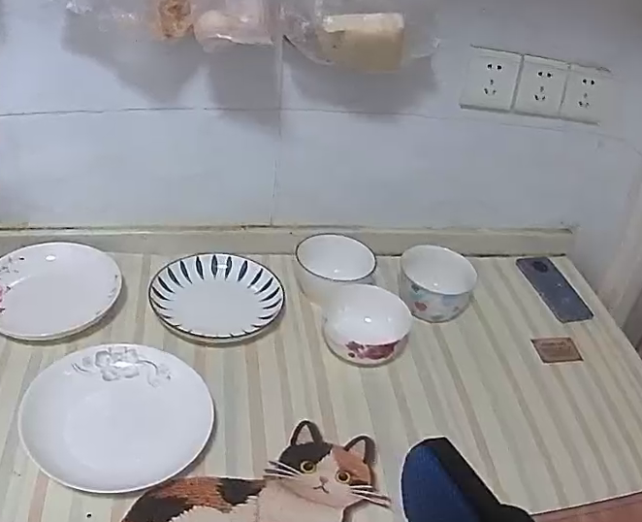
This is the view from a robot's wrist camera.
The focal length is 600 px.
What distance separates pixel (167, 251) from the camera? 875 mm.
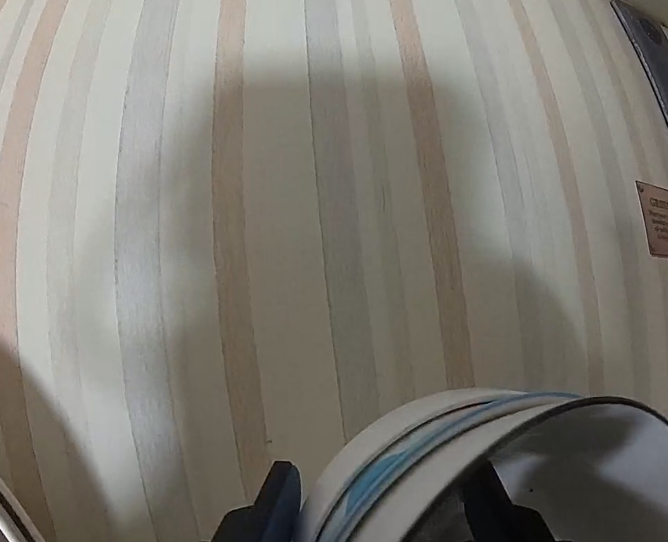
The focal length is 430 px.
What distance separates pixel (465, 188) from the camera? 181 mm.
